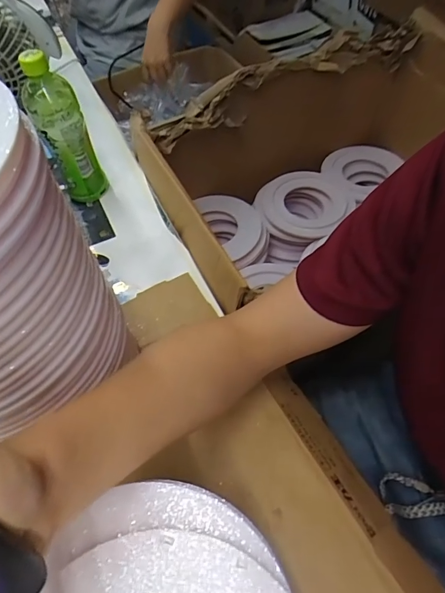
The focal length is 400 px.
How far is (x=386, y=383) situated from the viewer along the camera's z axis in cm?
55.4

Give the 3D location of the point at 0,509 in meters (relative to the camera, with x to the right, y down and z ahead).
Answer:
(-0.090, 0.087, 0.164)

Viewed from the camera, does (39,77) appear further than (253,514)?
Yes

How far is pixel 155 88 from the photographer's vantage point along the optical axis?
108.1cm

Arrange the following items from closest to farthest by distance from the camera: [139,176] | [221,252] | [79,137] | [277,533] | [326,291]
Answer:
[326,291] → [277,533] → [221,252] → [79,137] → [139,176]

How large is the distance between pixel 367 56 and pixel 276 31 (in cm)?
139.5

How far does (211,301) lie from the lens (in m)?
0.511

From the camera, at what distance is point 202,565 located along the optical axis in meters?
0.243

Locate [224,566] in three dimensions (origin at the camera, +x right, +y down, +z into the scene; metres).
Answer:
(0.001, 0.163, 0.243)

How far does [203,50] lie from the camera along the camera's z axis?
1.090m

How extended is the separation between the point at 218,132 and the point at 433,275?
57.4 centimetres

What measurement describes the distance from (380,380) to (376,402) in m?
0.037

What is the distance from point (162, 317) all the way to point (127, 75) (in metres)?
0.854

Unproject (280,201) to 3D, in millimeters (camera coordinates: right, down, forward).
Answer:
(125, -205, 868)

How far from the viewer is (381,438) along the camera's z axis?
1.682ft

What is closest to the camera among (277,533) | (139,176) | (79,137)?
(277,533)

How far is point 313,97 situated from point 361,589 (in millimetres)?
815

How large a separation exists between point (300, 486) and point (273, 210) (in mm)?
600

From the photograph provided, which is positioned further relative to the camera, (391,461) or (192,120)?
(192,120)

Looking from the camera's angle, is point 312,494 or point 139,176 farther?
point 139,176

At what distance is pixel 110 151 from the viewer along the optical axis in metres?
0.726

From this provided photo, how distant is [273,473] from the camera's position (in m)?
0.393

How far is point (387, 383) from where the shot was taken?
21.75 inches
